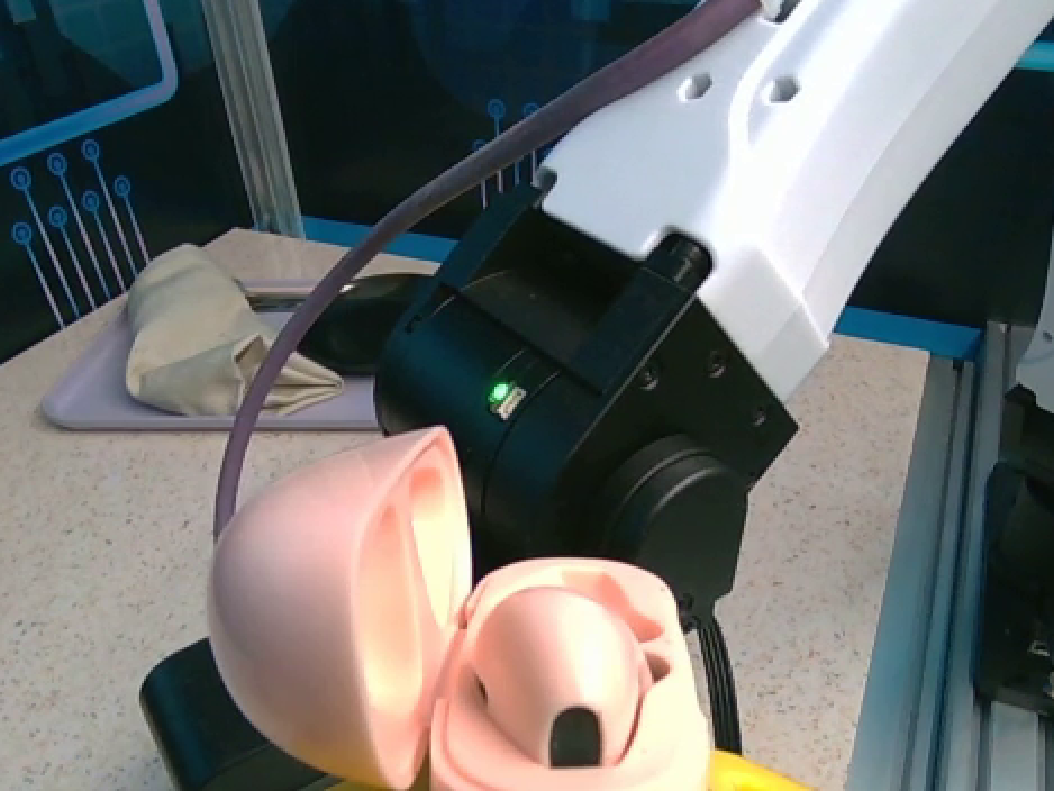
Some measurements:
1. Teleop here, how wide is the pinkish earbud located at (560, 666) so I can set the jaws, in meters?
0.013 meters
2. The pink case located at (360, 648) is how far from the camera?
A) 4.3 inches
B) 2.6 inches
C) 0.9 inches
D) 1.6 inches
B
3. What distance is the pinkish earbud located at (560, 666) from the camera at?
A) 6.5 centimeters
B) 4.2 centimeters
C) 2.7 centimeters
A
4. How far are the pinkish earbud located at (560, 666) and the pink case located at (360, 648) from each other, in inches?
0.6 inches
